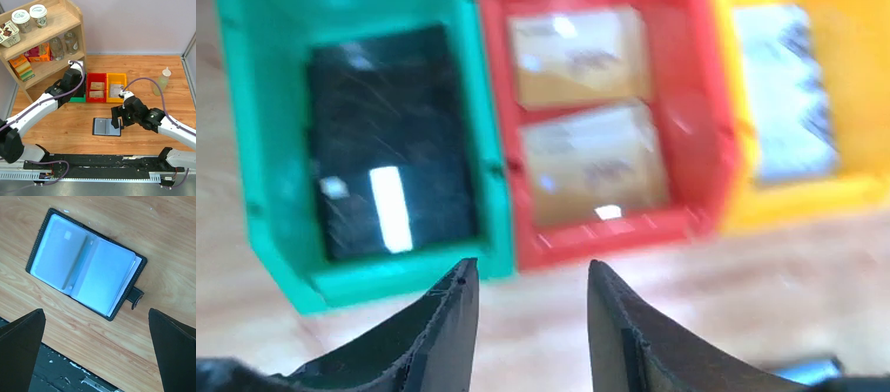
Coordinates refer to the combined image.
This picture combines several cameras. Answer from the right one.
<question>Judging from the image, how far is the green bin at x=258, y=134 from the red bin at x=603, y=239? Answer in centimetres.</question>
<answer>About 18.1 cm.</answer>
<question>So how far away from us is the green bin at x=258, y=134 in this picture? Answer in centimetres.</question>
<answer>The green bin at x=258, y=134 sits about 23.2 cm away.</answer>
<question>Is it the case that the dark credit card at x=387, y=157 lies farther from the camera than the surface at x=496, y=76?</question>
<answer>yes</answer>
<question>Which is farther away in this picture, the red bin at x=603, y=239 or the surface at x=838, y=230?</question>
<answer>The surface at x=838, y=230 is farther.</answer>
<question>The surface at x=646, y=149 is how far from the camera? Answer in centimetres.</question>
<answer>32.7 cm, roughly.</answer>
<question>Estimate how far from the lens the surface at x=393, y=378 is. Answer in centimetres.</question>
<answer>Its depth is about 6.5 cm.</answer>
